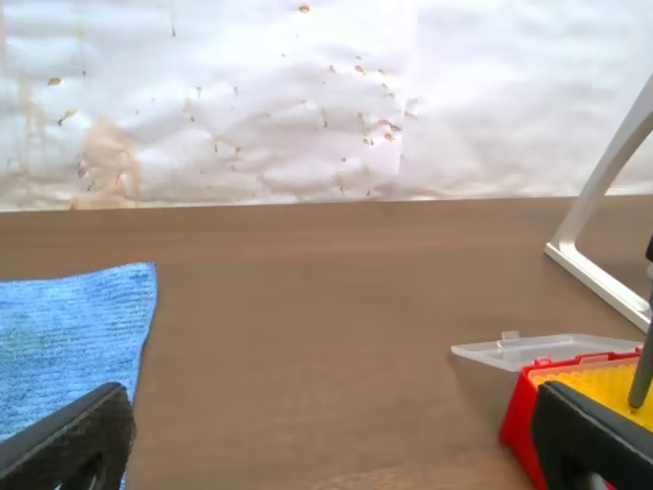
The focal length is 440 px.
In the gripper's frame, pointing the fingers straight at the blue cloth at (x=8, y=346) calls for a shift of 25.9 cm left and 14.9 cm down.
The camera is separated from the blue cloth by 34.4 cm.
